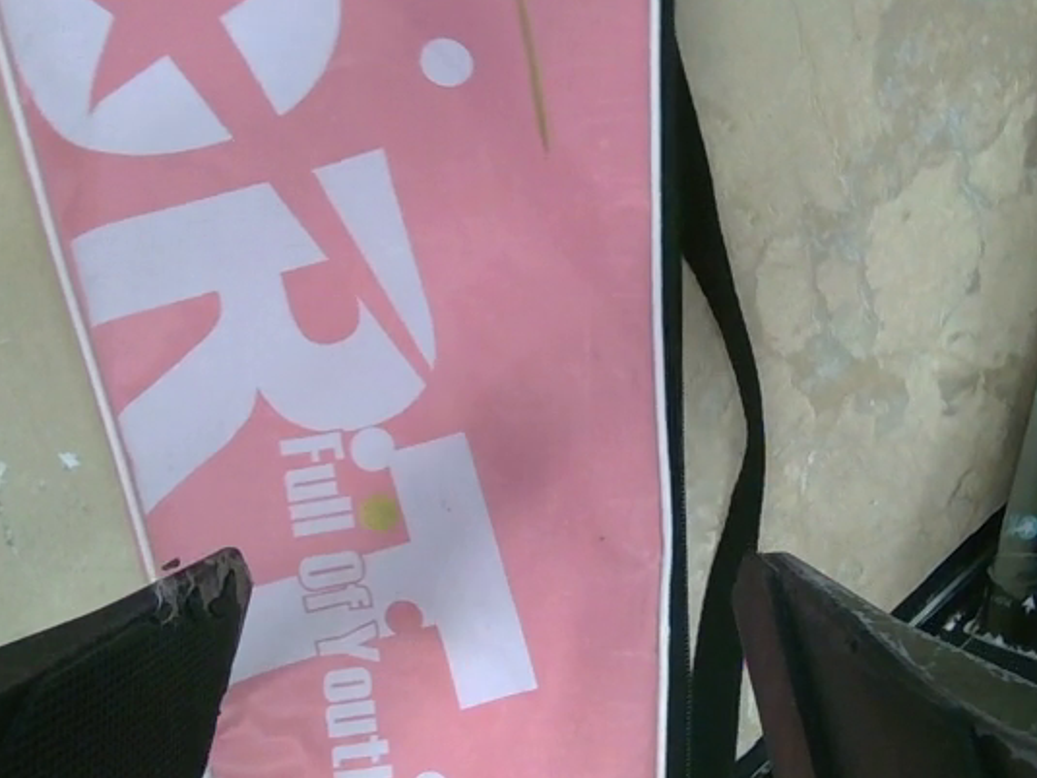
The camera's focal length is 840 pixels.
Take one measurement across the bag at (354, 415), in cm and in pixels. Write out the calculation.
Real size: about 21.1 cm
Edges: (119, 463), (744, 337)
Size in the image = sqrt((744 - 119)^2 + (463 - 337)^2) = 638 px
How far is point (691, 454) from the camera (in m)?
0.300
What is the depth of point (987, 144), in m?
0.318
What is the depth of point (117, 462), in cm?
25.1
